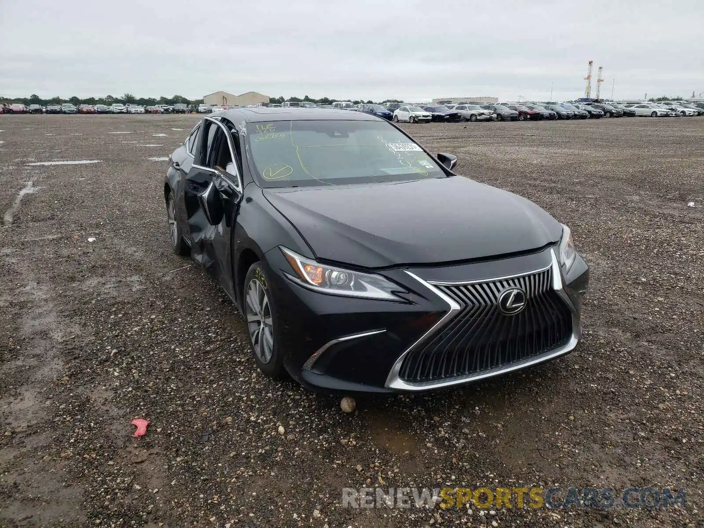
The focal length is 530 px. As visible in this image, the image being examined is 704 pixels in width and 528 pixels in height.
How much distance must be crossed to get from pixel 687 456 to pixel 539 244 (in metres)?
1.30

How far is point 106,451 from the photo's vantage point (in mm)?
2783

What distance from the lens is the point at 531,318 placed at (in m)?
2.81

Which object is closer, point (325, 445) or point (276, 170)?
point (325, 445)

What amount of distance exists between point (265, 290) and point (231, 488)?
1095 mm

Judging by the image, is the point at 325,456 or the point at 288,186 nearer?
the point at 325,456

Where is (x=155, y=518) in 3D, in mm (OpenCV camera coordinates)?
(-879, 1139, 2350)

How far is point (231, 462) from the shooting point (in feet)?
8.82

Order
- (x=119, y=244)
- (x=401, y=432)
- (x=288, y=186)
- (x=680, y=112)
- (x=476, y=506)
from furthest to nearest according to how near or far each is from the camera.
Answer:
(x=680, y=112) → (x=119, y=244) → (x=288, y=186) → (x=401, y=432) → (x=476, y=506)

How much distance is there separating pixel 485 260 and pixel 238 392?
172 cm

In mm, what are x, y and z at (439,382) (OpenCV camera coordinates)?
(447, 605, 2693)

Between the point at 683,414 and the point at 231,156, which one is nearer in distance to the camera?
the point at 683,414

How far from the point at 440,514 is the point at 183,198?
12.3 feet

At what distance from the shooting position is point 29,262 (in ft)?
19.2

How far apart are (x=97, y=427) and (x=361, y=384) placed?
1540 millimetres

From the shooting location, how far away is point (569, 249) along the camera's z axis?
328 cm

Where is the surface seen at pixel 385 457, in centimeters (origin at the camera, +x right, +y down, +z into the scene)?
(17, 100, 272)

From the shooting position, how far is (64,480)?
2566mm

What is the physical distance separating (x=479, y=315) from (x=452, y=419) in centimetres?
73

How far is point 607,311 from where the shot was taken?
436 centimetres

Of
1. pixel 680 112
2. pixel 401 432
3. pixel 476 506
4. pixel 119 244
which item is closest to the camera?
pixel 476 506

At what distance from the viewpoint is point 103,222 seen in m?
7.72

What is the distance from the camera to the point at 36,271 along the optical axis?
5555 mm
